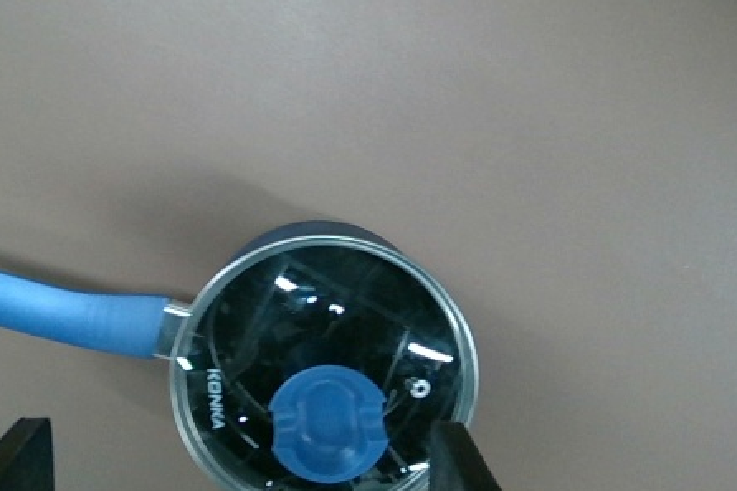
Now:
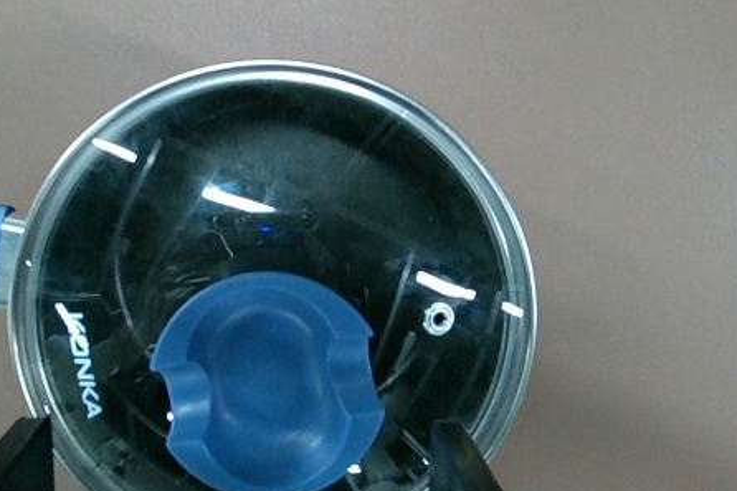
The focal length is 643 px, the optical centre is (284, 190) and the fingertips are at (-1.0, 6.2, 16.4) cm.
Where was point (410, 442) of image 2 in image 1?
[394, 456]
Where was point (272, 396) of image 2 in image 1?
[329, 428]
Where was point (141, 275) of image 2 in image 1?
[249, 347]
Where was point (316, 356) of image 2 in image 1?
[354, 408]
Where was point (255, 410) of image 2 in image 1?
[319, 434]
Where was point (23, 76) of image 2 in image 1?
[161, 195]
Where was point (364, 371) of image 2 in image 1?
[379, 418]
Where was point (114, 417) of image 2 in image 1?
[225, 429]
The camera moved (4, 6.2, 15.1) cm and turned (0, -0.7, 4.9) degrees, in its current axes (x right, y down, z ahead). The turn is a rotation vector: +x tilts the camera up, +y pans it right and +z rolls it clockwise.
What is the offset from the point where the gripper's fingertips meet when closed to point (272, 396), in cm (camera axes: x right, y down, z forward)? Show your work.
Match in image 1: (329, 428)
Lens distortion: small
Without the rotation = (329, 428) rotated by (0, 0.7, -4.9) degrees = (357, 423)
Parallax in x = 357 − 272 = 85 px
Pixels from centre = 357 − 284 = 73 px
Depth = (focal length × move right − pixels from centre × move ahead) / parallax = (643 × 4 − 73 × 15.1) / 85 = (2572 − 1102.3) / 85 = 1469.7 / 85 = 17.3 cm
Right of the camera = (x − centre x) × depth / focal length = (272 − 284) × 17.3 / 643 = -0.3 cm
Down from the camera = (y − centre y) × depth / focal length = (396 − 190) × 17.3 / 643 = 5.5 cm
From the fingertips = (right, down, depth) − fingertips = (-0.3, 5.5, 17.3) − (-1.0, 6.2, 16.4) = (0.7, -0.7, 0.9) cm
Between the fingers? maybe
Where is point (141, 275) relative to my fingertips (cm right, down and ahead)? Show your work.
Match in image 1: (249, 347)
Lens distortion: small
Without the rotation = (249, 347) rotated by (0, 0.7, -4.9) degrees = (270, 349)
Parallax in x = 270 − 141 = 129 px
Pixels from centre = 270 − 284 = -14 px
Depth = (focal length × move right − pixels from centre × move ahead) / parallax = (643 × 4 − (-14) × 15.1) / 129 = (2572 − (-211.4)) / 129 = 2783.4 / 129 = 21.6 cm
Right of the camera = (x − centre x) × depth / focal length = (141 − 284) × 21.6 / 643 = -4.8 cm
Down from the camera = (y − centre y) × depth / focal length = (275 − 190) × 21.6 / 643 = 2.9 cm
From the fingertips = (right, down, depth) − fingertips = (-4.8, 2.9, 21.6) − (-1.0, 6.2, 16.4) = (-3.8, -3.3, 5.2) cm
Between the fingers? no
